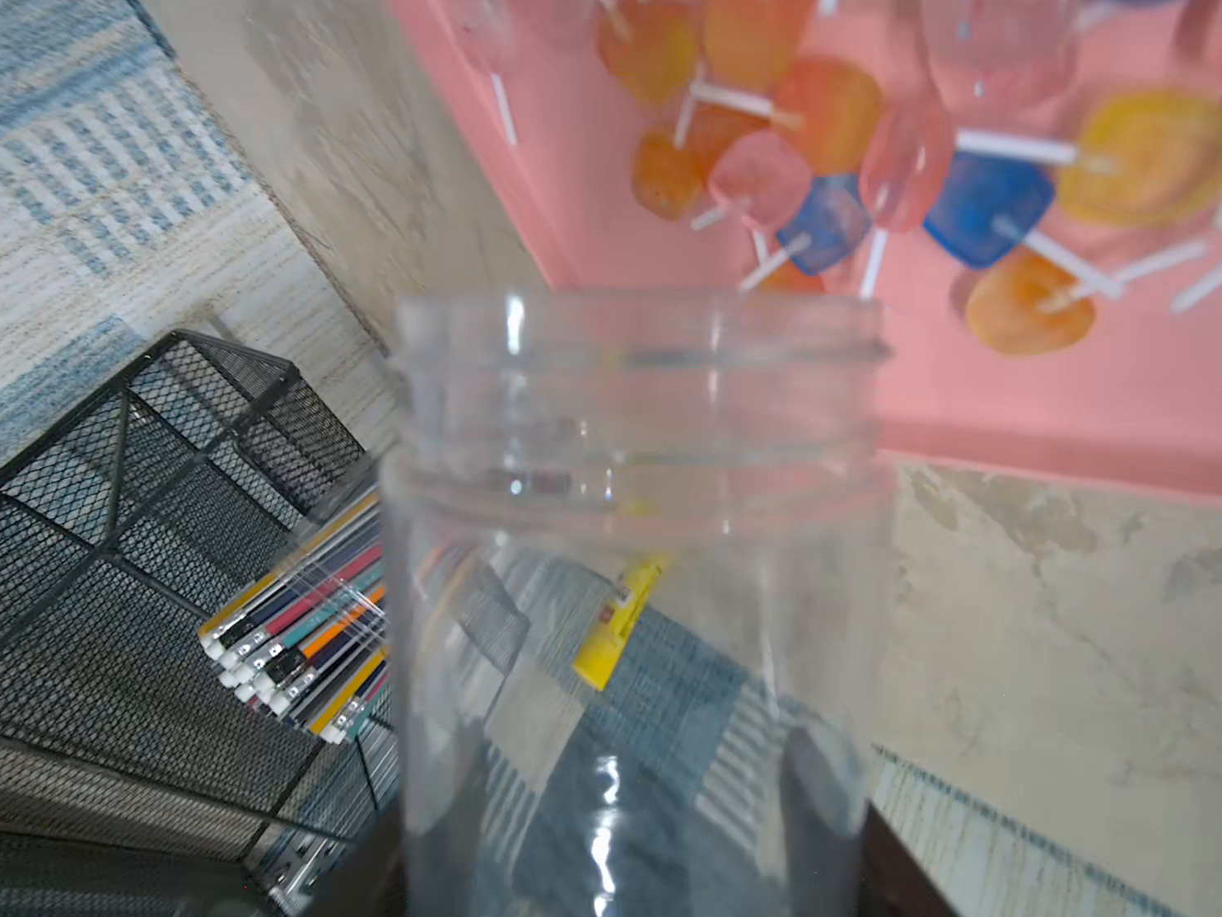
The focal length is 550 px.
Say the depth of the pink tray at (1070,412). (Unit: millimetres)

approximately 139 mm

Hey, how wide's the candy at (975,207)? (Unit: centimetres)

approximately 1.9 cm

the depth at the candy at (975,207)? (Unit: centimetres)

approximately 11.7 cm

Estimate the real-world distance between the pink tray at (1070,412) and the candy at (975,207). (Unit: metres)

approximately 0.059 m

